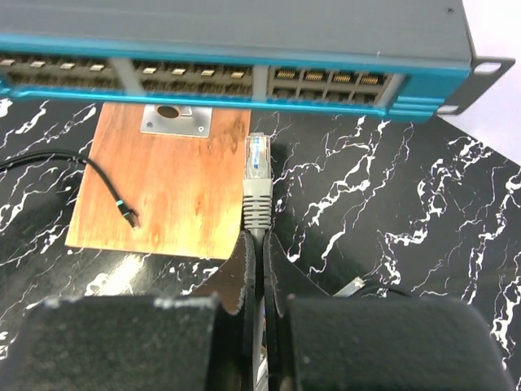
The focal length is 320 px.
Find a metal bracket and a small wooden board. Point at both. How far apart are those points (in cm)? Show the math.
Metal bracket: at (190, 122), depth ≈ 47.1 cm
Small wooden board: at (181, 182), depth ≈ 44.3 cm
Gap in the image plane ≈ 9.1 cm
Depth gap = 47.1 − 44.3 = 2.8 cm
Total distance = √(gap in the image plane² + depth gap²) = √(9.1² + 2.8²) = 9.5 cm
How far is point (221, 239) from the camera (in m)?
0.42
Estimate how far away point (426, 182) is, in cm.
48.5
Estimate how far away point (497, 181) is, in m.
0.49
